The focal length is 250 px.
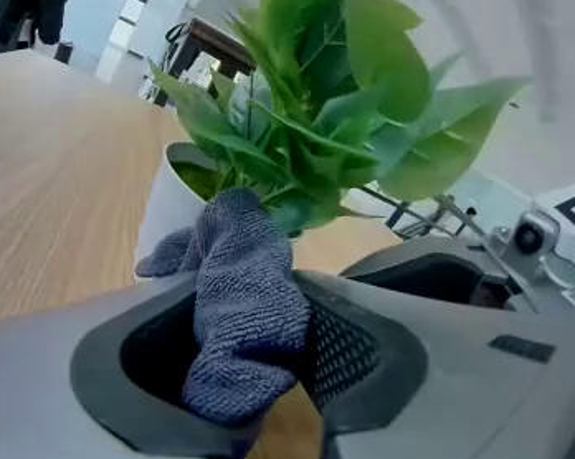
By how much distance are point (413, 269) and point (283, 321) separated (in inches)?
4.15

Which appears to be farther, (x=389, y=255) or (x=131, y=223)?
(x=131, y=223)

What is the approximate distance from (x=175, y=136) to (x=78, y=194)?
308 mm

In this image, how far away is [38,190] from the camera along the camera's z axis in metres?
0.158

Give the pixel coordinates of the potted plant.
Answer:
[327, 103]

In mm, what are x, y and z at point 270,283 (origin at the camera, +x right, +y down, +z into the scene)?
(-5, 18, 85)

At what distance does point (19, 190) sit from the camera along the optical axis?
14.2cm

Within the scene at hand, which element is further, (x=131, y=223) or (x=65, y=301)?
(x=131, y=223)

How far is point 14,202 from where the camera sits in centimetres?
13.3

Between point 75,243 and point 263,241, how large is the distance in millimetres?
168

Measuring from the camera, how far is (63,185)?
0.601ft

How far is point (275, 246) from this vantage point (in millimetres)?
95

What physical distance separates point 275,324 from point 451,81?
6.637m

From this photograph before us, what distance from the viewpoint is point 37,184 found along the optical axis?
0.525ft

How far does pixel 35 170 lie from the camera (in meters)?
0.166

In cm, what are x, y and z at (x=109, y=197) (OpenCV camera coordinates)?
(-18.1, -2.4, 21.8)

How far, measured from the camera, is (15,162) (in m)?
0.152

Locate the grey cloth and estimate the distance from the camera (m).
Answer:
(247, 299), 0.080 m
